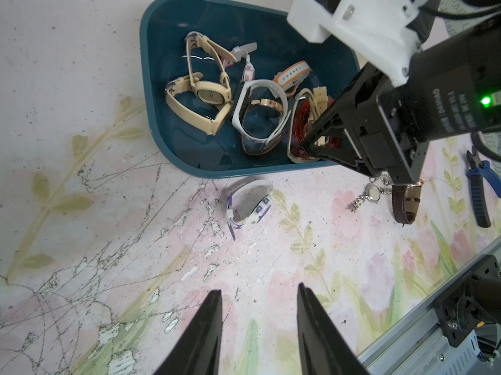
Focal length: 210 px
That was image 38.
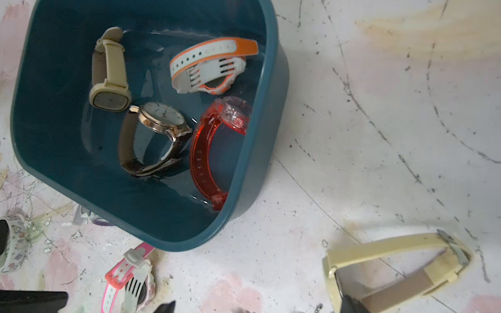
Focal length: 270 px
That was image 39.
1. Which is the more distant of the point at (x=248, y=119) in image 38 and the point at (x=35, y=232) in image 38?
The point at (x=248, y=119) in image 38
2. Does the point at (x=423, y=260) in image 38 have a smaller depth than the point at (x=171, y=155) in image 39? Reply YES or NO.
NO
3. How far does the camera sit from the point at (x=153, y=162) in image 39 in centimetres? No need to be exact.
26 cm
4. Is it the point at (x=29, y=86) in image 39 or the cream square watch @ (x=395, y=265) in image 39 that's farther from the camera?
The point at (x=29, y=86) in image 39
